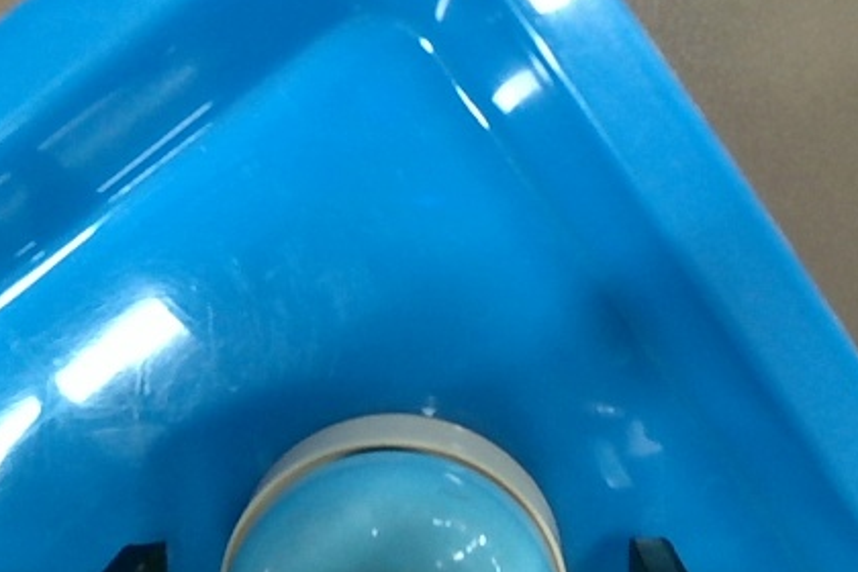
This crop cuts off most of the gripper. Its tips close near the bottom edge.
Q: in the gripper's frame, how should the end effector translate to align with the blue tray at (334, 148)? Depth aside, aligning with the blue tray needs a move of 0.010 m left and 0.083 m up.
